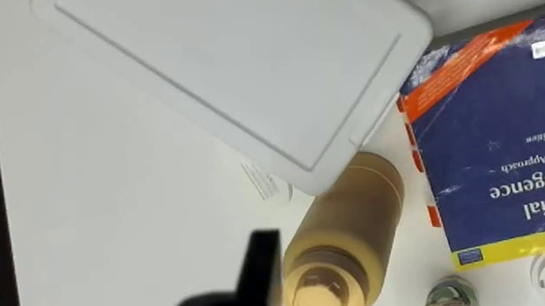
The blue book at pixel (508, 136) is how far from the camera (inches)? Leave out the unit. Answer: 24
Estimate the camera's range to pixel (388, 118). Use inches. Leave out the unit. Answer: 27
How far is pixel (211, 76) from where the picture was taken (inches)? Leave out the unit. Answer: 24
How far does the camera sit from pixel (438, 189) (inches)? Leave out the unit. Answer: 26
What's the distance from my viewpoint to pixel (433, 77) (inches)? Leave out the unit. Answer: 24
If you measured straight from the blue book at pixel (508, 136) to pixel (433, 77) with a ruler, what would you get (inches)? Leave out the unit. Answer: 4
